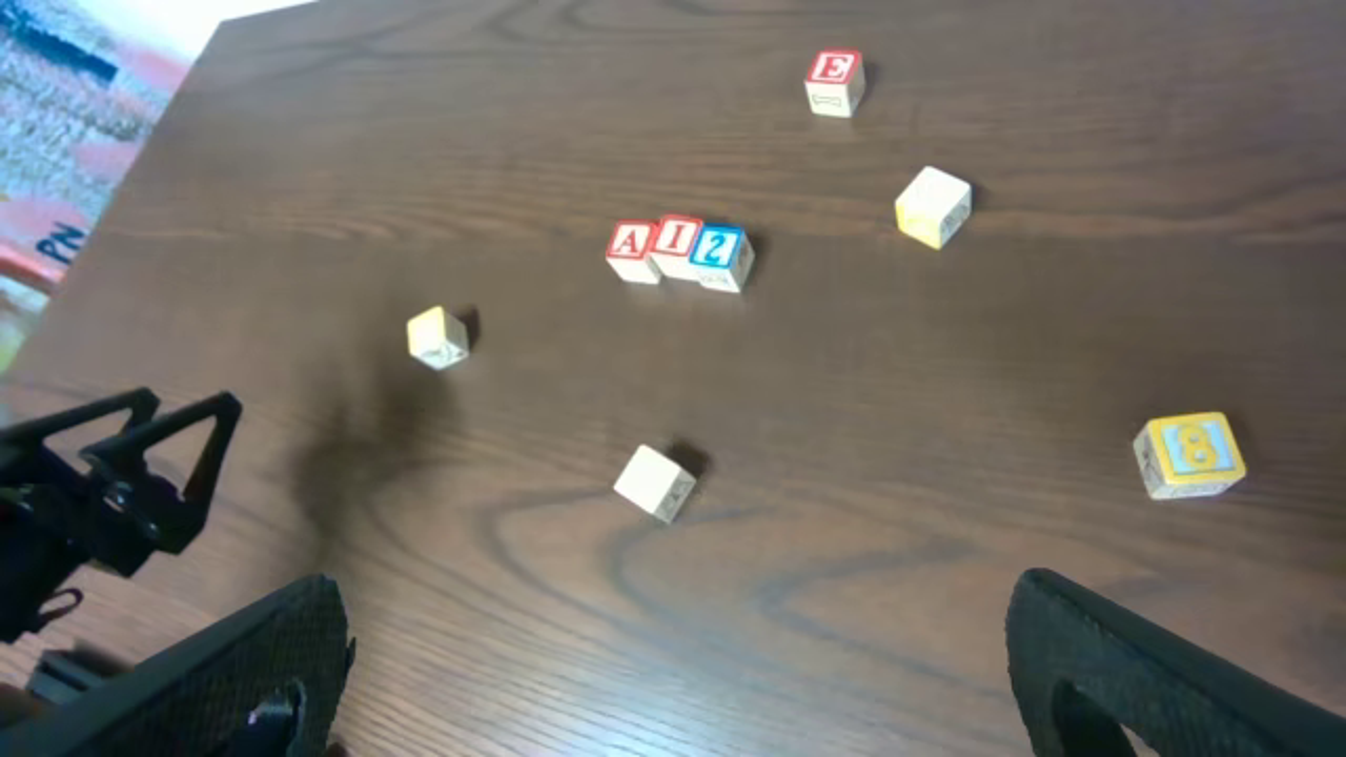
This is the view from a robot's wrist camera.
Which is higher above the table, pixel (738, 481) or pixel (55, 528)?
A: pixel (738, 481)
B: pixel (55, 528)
B
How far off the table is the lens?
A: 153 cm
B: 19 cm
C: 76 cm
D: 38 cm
D
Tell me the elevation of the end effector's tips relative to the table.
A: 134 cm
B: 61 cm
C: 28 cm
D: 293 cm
C
